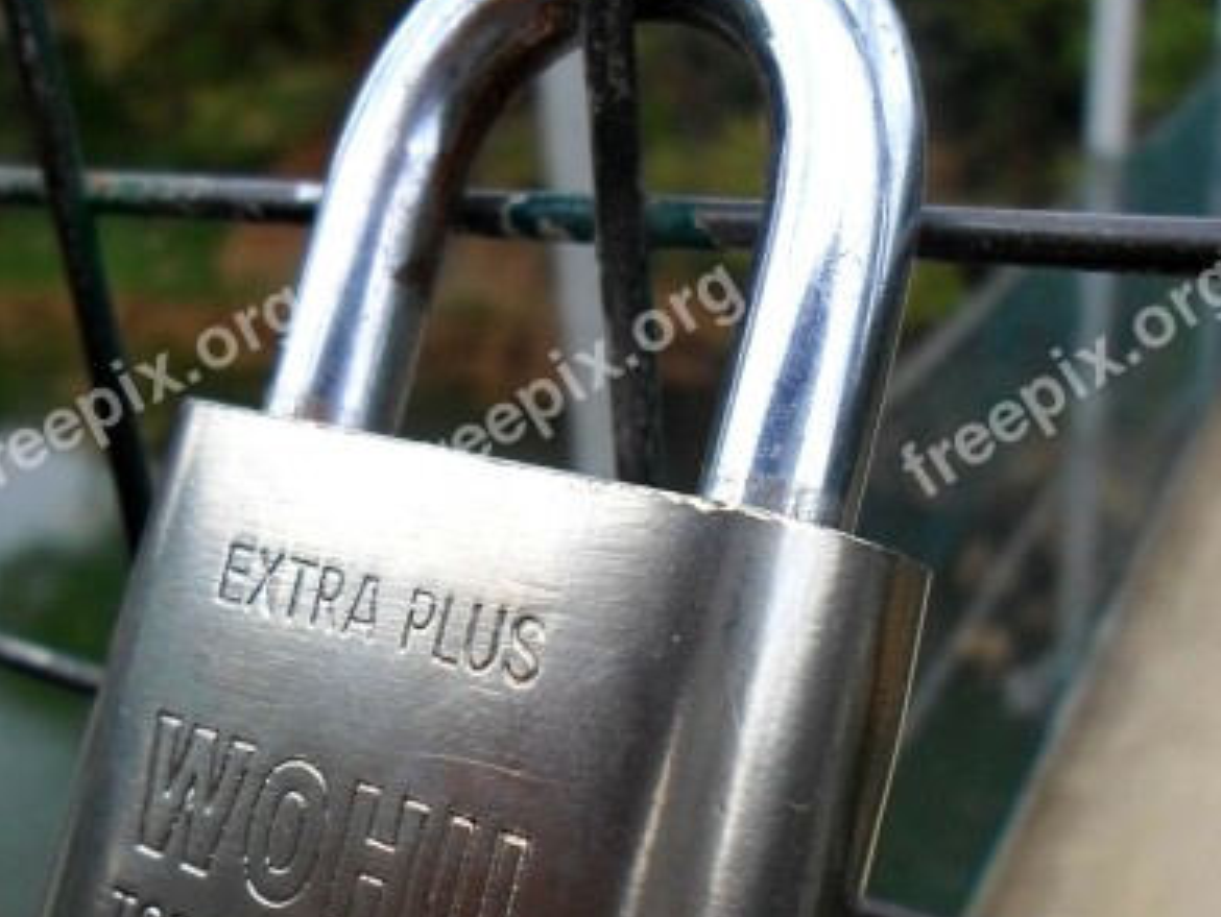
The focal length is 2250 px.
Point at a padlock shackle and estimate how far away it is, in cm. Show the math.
Position in the image: (806, 201)
Edges: (330, 176), (918, 176)
Size in pixels = 918 - 330 = 588 px
Physical size ≈ 3.5 cm
Distance from the camera = focal length · physical size / size in pixels = 2250 · 3.5 / 588 = 13.4 cm
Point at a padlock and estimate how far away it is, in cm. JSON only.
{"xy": [524, 702], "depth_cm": 12.7}
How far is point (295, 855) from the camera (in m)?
0.13
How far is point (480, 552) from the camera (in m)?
0.13
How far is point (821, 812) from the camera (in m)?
0.12
